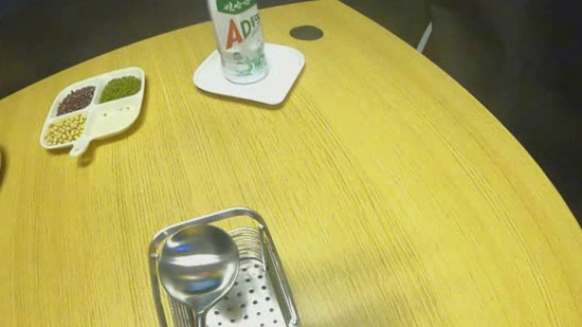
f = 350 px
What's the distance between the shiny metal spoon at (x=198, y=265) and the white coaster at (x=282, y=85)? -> About 0.322m, straight-line.
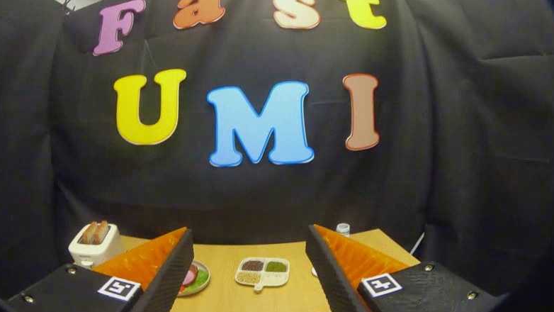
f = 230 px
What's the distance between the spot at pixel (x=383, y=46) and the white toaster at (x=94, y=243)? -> About 1.222m, straight-line.
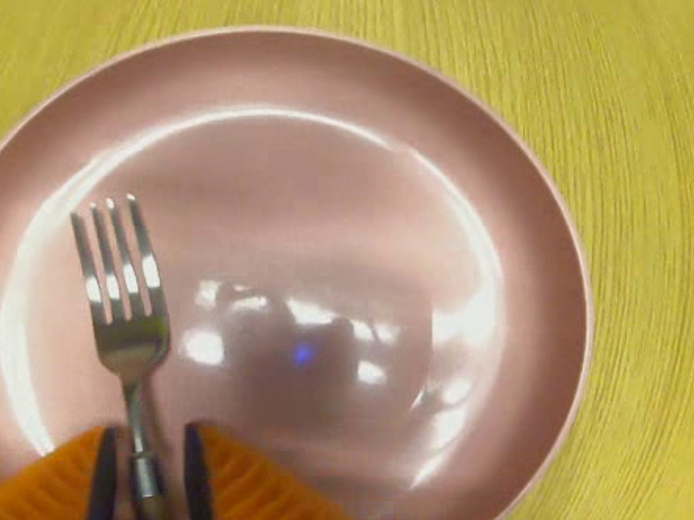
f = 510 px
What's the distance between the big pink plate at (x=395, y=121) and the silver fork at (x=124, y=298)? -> About 0.109m, straight-line.
